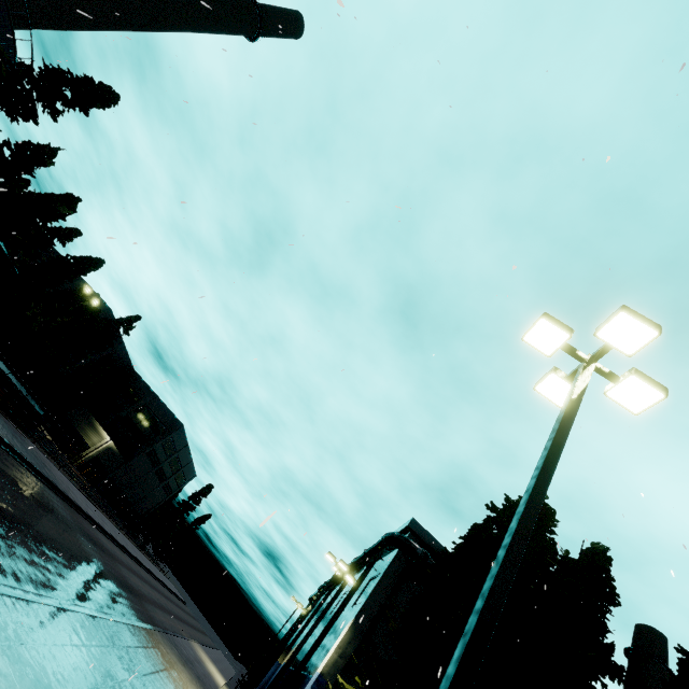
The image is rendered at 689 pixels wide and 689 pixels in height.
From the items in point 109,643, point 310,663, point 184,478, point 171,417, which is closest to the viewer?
point 109,643

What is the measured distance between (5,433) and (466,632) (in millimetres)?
27321

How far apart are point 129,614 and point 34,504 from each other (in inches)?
336

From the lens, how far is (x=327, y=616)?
1395 inches

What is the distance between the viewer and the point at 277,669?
4059 centimetres

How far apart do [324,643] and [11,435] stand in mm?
26816

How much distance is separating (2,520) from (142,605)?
1948 centimetres

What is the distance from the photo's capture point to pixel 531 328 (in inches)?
276

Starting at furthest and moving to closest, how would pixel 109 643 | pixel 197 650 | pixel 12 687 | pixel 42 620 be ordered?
1. pixel 197 650
2. pixel 109 643
3. pixel 42 620
4. pixel 12 687

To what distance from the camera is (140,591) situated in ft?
95.5

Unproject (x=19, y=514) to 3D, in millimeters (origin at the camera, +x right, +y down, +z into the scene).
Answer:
(-13021, 6802, 13820)

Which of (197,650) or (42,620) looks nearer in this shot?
(42,620)

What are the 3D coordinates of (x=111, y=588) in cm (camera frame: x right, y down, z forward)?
(-1345, 1407, 1988)

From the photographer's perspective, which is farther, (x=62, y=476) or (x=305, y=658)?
(x=62, y=476)

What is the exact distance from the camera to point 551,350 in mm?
6957

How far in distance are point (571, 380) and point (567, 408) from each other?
5.70 ft

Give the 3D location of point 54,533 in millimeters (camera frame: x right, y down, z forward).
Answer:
(-13988, 9109, 16609)

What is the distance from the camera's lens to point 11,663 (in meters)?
6.32

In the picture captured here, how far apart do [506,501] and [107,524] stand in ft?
134

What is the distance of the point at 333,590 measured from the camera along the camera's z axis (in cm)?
4741

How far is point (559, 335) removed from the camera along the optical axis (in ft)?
22.1

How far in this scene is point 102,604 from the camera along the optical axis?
1596cm

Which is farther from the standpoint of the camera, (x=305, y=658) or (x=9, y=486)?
(x=305, y=658)
